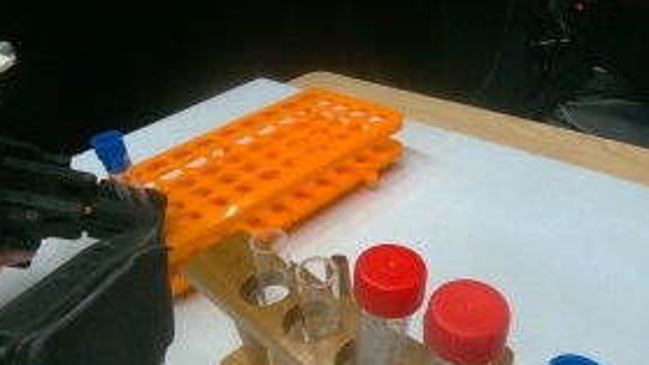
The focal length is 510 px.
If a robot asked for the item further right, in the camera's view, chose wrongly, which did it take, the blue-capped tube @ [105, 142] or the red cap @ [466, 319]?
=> the blue-capped tube
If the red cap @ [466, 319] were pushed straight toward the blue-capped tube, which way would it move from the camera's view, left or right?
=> left
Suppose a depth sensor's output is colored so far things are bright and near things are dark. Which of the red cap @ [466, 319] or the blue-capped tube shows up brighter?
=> the blue-capped tube
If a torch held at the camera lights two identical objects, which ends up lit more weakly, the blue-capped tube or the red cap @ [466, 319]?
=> the blue-capped tube
